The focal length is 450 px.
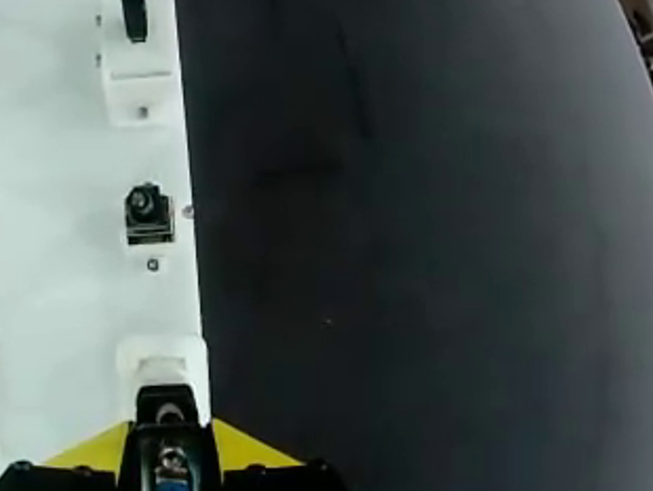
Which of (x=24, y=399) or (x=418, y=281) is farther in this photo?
(x=418, y=281)

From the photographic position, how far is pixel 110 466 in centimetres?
7.3

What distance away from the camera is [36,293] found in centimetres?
14.3

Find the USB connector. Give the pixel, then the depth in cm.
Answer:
(133, 5), 12.8 cm

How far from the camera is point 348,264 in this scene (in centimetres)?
19.8

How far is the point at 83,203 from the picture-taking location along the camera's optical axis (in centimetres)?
15.3

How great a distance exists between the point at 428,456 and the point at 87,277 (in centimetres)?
18.3

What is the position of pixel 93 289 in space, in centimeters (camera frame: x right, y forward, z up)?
(-8.7, 15.1, -1.7)

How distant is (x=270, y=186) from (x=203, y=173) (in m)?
0.029

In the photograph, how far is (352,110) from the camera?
0.208 metres

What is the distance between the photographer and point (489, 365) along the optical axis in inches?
8.81

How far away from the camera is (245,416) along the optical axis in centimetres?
17.6

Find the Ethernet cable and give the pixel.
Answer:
(148, 215)

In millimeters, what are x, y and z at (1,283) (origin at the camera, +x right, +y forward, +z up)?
(-123, 138, -14)

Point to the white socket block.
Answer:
(167, 376)

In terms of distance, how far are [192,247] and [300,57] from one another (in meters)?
0.106

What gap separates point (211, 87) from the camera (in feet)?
0.605

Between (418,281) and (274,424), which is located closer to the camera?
(274,424)

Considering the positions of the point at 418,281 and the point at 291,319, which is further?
the point at 418,281

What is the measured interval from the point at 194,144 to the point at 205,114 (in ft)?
0.048
